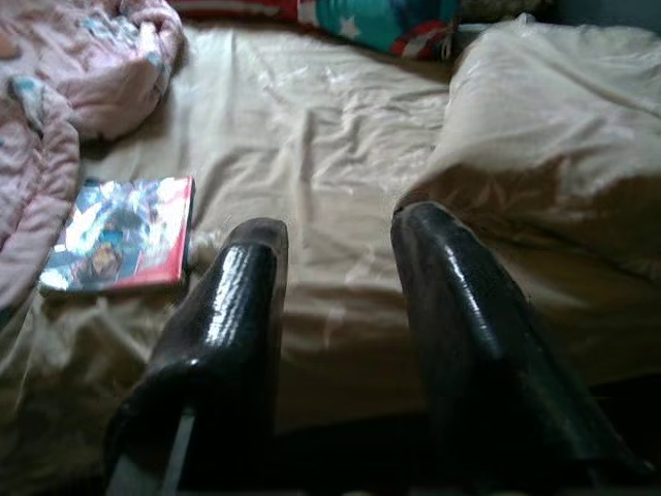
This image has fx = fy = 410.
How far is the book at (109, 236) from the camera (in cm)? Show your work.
True size: about 15.7 cm
Opposite edges: (59, 237), (187, 235)
Size in pixels = sqrt((187 - 59)^2 + (237 - 235)^2) = 128 px
Depth = focal length * true size / size in pixels = 410 * 15.7 / 128 = 50.3 cm
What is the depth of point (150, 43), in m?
0.879
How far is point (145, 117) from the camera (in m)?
0.749
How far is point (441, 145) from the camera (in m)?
0.647
